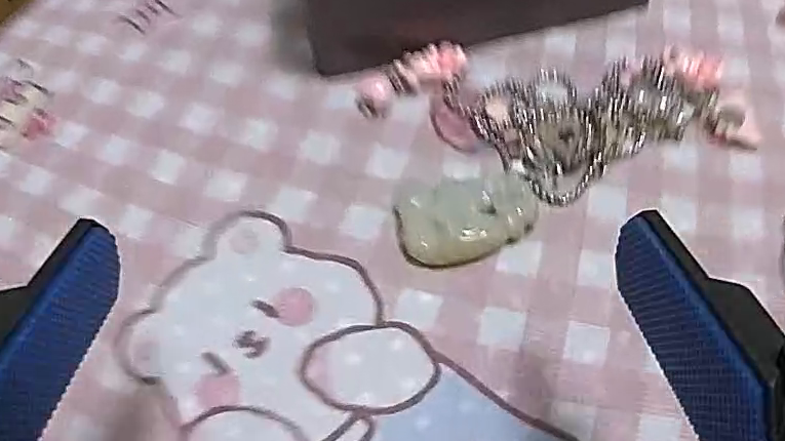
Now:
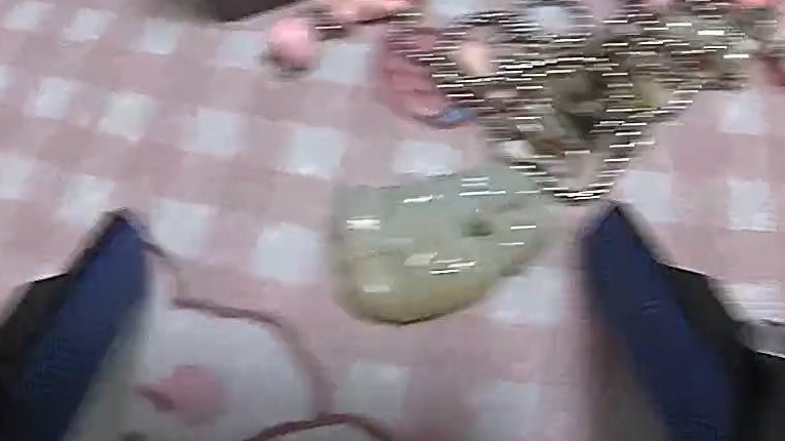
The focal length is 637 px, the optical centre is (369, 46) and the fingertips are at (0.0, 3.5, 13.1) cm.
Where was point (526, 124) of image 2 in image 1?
[528, 153]
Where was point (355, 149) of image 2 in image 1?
[414, 162]
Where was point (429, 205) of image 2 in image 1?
[460, 198]
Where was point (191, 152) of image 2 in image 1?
[303, 159]
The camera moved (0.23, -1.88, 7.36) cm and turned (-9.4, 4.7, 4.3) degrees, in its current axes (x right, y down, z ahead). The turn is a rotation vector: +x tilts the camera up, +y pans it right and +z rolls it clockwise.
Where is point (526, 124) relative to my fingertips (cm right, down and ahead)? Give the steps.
Same point in image 1: (528, 153)
Lens distortion: small
With the camera's turn undone = (528, 153) rotated by (9.4, -4.7, -4.3) degrees = (475, 37)
Parallax in y = 37 - 124 = -87 px
Pixels from centre = 37 - 46 = -9 px
Depth = (focal length * move down - pixels from centre * move ahead) / parallax = (637 * (-1.88) - (-9) * 7.36) / (-87) = (-1197.56 - (-66.24)) / (-87) = -1131.32 / (-87) = 13.0 cm
Right of the camera = (x - centre x) * depth / focal length = (526 - 369) * 13.0 / 637 = 3.2 cm
Down from the camera = (y - centre y) * depth / focal length = (124 - 46) * 13.0 / 637 = 1.6 cm
Offset = (right, down, depth) - fingertips = (3.2, 1.6, 13.0) - (0.0, 3.5, 13.1) = (3.2, -1.9, -0.1) cm
Between the fingers? no
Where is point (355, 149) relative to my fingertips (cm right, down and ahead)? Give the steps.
Same point in image 1: (414, 162)
Lens distortion: small
With the camera's turn undone = (414, 162) rotated by (9.4, -4.7, -4.3) degrees = (366, 54)
Parallax in y = 54 - 149 = -95 px
Pixels from centre = 54 - 46 = 8 px
Depth = (focal length * move down - pixels from centre * move ahead) / parallax = (637 * (-1.88) - 8 * 7.36) / (-95) = (-1197.56 - 58.88) / (-95) = -1256.44 / (-95) = 13.2 cm
Right of the camera = (x - centre x) * depth / focal length = (355 - 369) * 13.2 / 637 = -0.3 cm
Down from the camera = (y - centre y) * depth / focal length = (149 - 46) * 13.2 / 637 = 2.1 cm
Offset = (right, down, depth) - fingertips = (-0.3, 2.1, 13.2) - (0.0, 3.5, 13.1) = (-0.3, -1.4, 0.1) cm
Between the fingers? maybe
